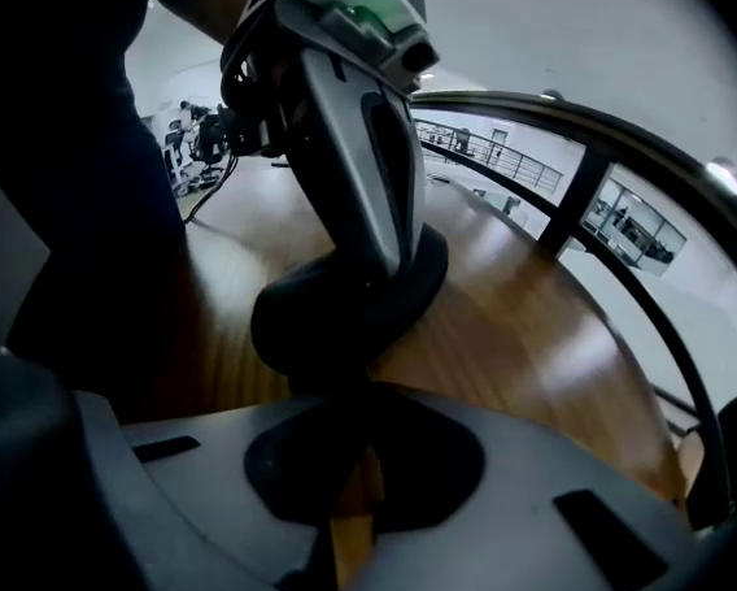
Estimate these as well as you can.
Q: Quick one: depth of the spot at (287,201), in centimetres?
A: approximately 28.6 centimetres
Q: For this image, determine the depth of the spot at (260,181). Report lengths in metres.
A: approximately 0.354 metres
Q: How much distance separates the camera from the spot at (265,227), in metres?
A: approximately 0.231 metres
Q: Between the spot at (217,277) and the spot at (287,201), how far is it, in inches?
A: approximately 7.1 inches
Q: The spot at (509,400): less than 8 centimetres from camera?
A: no
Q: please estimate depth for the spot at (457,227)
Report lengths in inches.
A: approximately 10.9 inches
